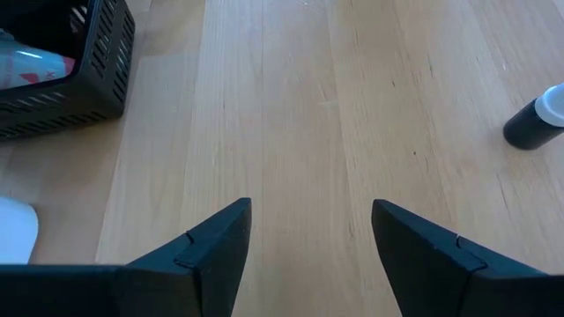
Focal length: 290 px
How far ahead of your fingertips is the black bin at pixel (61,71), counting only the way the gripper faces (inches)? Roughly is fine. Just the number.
3
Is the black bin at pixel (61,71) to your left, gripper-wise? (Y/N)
Y
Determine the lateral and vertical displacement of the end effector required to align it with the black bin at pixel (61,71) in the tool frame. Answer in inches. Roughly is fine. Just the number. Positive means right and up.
(-6, 2)
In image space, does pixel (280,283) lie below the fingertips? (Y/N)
Y
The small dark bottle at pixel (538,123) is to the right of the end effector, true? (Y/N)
Y
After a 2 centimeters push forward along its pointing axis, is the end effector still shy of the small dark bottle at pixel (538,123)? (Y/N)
Y
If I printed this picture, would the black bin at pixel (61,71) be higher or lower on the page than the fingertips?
higher
